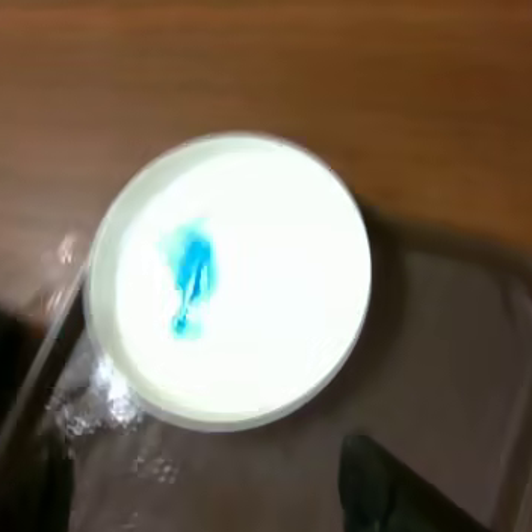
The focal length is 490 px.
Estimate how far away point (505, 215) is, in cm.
30.2
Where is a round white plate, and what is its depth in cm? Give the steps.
Location: (228, 281)
Edges: (119, 369), (344, 188)
Size in the image = √((344 − 119)² + (369 − 188)²) = 289 px
Actual size ≈ 19.0 cm
Distance from the camera = focal length × actual size / size in the image = 490 × 19.0 / 289 = 32.2 cm
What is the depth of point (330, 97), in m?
0.365
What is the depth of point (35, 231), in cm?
40.1
